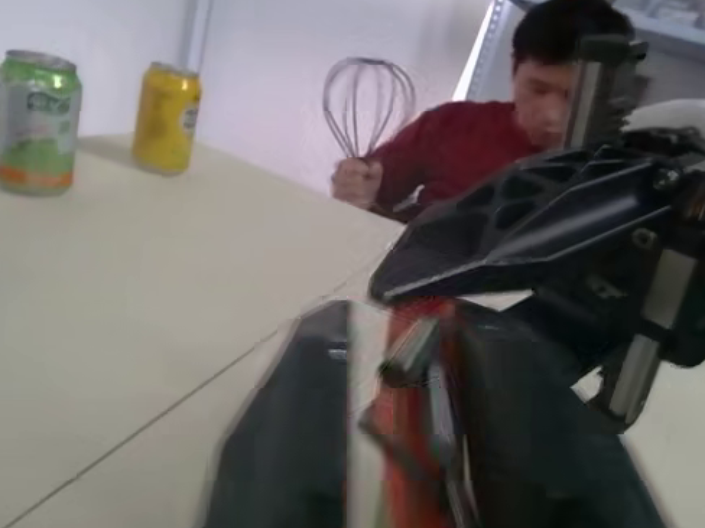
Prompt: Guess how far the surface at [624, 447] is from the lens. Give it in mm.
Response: Around 68 mm.

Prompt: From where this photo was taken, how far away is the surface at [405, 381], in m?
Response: It's roughly 0.084 m from the lens.

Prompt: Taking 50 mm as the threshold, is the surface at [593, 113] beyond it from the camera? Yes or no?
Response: Yes

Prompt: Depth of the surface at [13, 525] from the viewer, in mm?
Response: It's roughly 208 mm from the lens.

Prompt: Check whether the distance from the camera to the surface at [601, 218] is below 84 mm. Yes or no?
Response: No

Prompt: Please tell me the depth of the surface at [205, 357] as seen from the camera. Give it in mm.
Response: About 337 mm from the camera.

